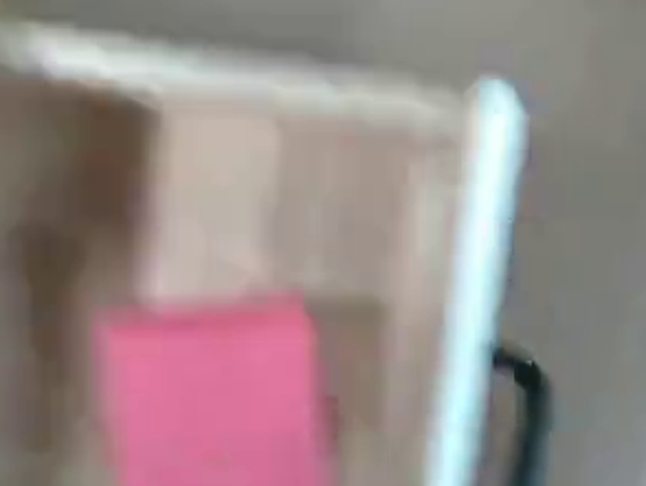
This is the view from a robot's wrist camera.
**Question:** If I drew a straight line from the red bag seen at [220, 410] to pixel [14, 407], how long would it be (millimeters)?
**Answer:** They're about 97 millimeters apart.

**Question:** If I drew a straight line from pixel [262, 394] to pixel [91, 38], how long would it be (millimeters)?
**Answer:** They're about 217 millimeters apart.

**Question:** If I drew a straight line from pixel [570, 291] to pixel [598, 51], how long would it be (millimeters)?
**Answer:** They're about 108 millimeters apart.

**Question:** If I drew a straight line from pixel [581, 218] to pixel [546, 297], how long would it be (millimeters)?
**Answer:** They're about 39 millimeters apart.

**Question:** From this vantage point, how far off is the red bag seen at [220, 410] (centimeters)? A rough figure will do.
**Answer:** The red bag seen at [220, 410] sits about 26 centimeters away.

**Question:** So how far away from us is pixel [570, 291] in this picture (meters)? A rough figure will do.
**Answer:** The depth is 0.39 meters.

